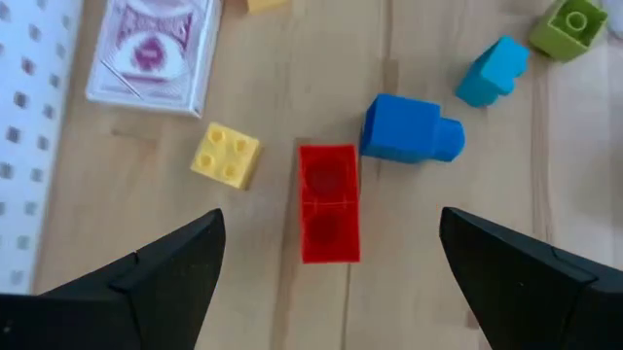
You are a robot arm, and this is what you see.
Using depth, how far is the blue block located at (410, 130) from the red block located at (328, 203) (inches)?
About 2.5 in.
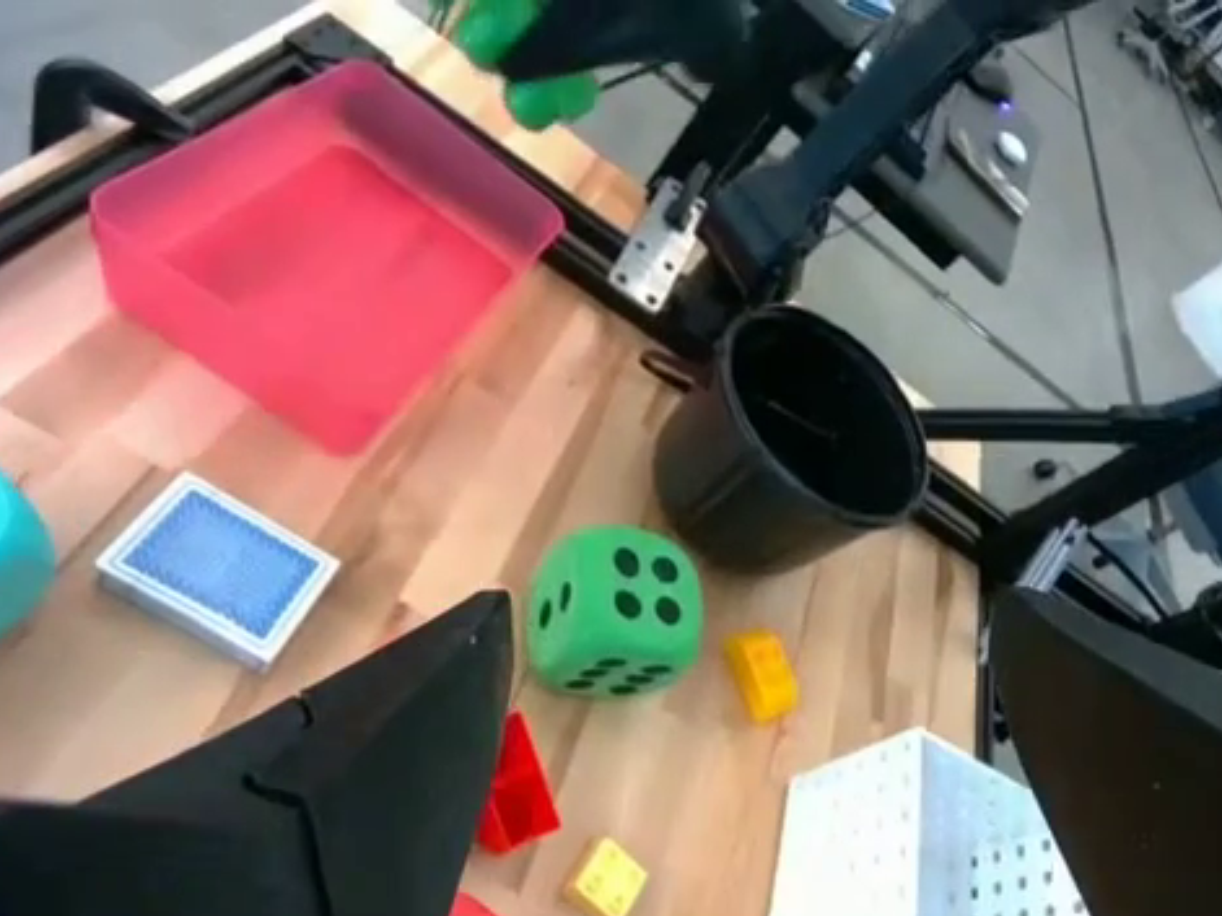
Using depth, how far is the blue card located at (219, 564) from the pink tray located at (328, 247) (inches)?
About 10.1 in.
